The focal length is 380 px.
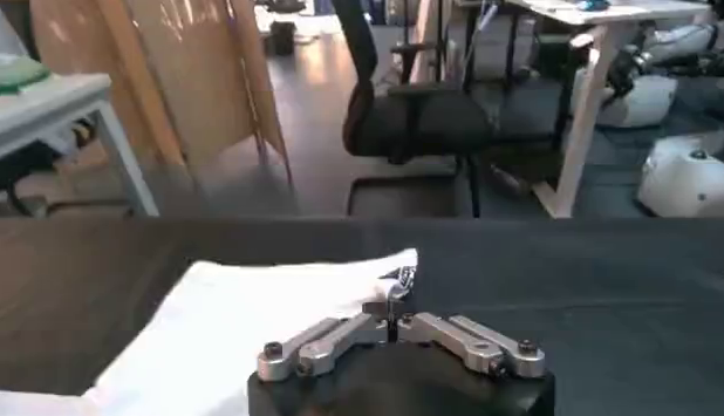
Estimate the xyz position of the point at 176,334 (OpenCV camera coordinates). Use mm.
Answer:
(-125, 85, 257)

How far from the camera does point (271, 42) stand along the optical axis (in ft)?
15.04

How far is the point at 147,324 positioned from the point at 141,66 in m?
2.01

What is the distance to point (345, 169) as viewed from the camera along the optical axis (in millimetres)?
2267

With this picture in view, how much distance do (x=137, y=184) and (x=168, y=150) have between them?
3.844 ft

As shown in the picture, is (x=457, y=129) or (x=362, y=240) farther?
(x=457, y=129)

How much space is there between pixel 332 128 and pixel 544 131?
4.688 feet

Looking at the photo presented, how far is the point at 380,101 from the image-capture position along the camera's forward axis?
1299mm

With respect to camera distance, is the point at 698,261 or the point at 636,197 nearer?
the point at 698,261

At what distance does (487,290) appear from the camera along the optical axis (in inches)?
10.50

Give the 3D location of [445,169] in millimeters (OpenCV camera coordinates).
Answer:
(475, -219, 2167)

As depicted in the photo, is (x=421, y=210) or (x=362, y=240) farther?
(x=421, y=210)

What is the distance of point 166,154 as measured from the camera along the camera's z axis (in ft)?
7.19

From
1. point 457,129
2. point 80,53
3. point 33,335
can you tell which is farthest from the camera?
point 80,53

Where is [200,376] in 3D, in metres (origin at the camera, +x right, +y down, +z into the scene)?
(-0.097, 0.101, 0.228)

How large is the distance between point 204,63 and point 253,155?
2.107ft

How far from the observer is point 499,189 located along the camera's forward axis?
1.95 m

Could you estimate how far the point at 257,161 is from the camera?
8.045 feet

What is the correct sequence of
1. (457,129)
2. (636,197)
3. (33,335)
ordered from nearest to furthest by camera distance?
(33,335) < (457,129) < (636,197)

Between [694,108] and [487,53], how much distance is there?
5.606 feet

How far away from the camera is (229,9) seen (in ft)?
6.82

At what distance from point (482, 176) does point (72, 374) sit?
2.02 m

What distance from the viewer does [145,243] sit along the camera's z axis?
0.35 meters
